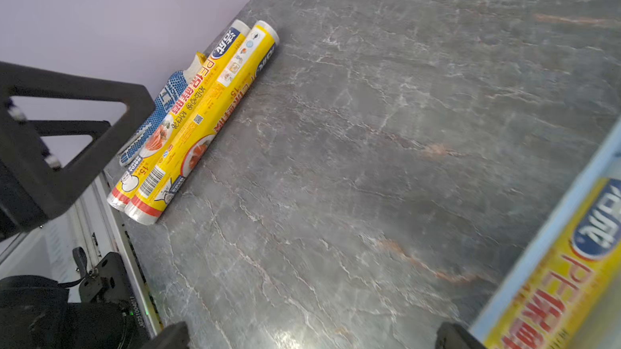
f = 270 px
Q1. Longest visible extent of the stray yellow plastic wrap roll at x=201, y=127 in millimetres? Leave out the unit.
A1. 299

